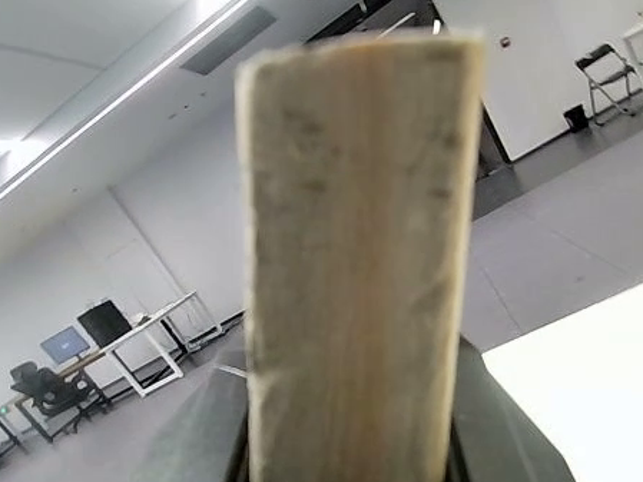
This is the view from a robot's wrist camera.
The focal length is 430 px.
depth at the point at x=418, y=43: 5.0 cm
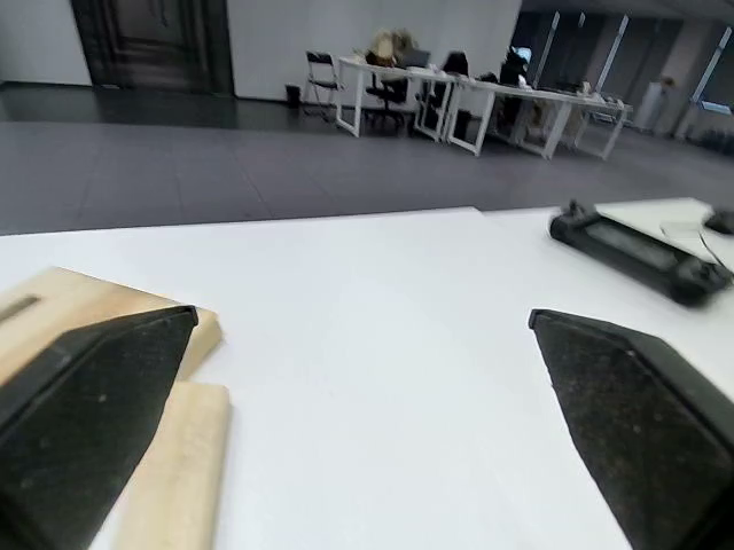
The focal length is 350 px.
depth at the point at x=190, y=464: 18.5 cm
